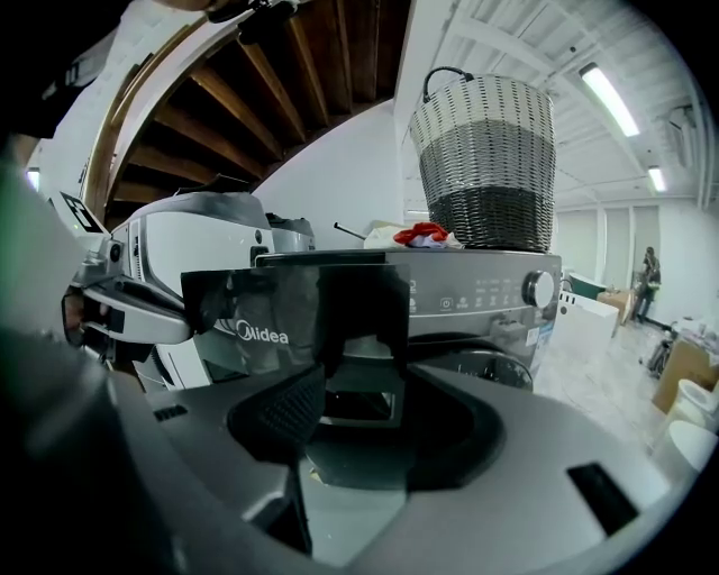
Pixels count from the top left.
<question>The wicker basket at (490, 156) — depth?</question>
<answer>25.5 cm</answer>
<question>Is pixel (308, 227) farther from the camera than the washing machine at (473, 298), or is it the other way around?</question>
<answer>pixel (308, 227)</answer>
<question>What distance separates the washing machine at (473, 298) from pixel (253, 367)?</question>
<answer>27.5 cm</answer>
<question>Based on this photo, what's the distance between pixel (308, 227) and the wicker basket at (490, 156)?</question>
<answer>124.5 cm</answer>
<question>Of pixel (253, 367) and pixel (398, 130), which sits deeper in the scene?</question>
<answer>pixel (398, 130)</answer>
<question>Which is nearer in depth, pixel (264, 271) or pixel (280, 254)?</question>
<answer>pixel (264, 271)</answer>
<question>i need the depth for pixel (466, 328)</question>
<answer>22.6 cm</answer>
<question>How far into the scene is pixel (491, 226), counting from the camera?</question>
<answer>29.7 cm</answer>
